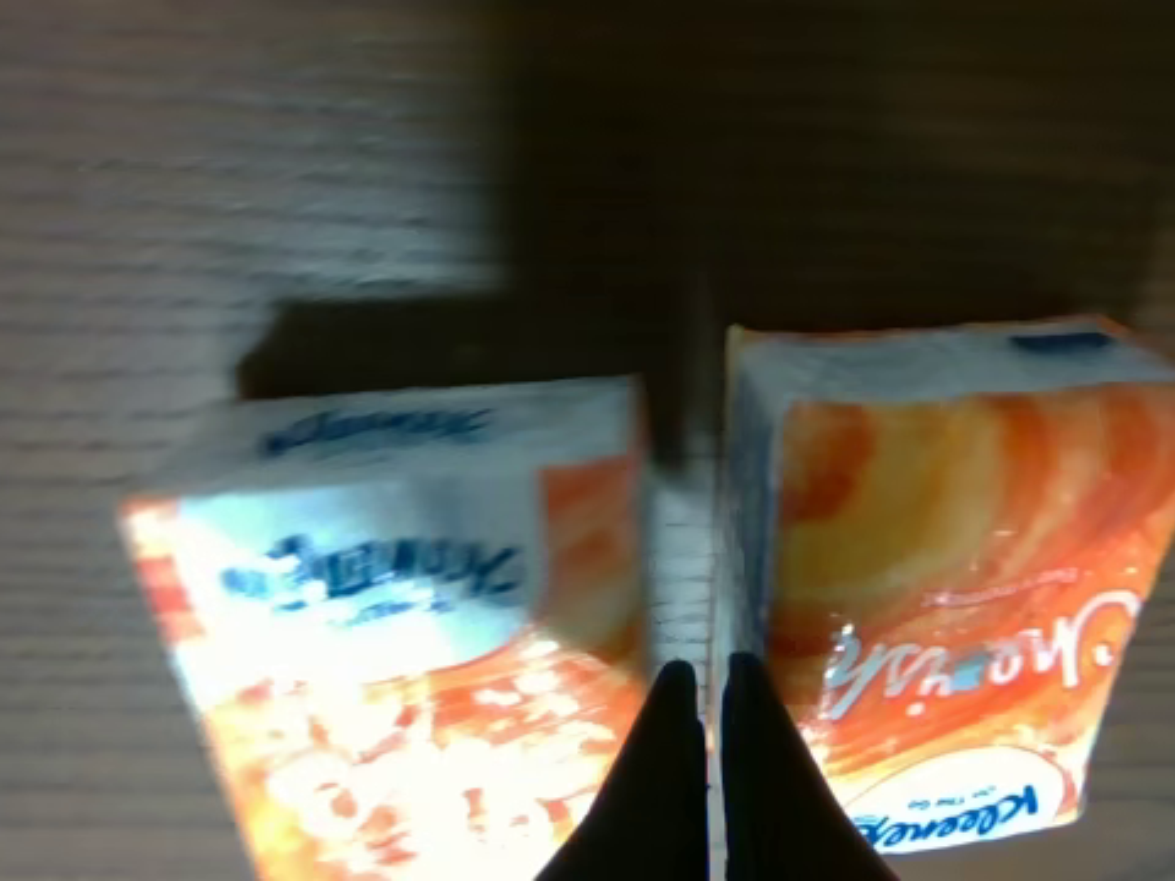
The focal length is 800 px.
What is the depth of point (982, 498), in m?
0.084
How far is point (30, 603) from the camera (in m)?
0.110
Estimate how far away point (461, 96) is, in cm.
8.8
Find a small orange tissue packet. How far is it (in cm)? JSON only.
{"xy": [387, 537], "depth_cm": 7.9}
